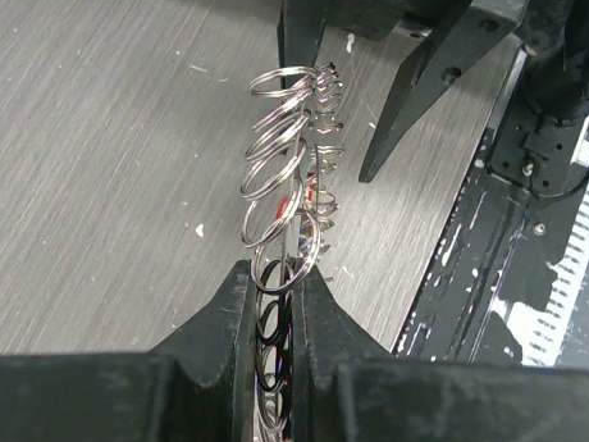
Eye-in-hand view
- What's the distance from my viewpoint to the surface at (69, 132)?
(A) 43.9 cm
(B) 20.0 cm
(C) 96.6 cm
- A
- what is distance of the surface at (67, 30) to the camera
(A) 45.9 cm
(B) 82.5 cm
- A
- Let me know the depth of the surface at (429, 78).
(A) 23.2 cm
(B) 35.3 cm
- A
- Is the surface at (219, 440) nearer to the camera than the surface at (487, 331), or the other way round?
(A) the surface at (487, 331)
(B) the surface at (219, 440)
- B
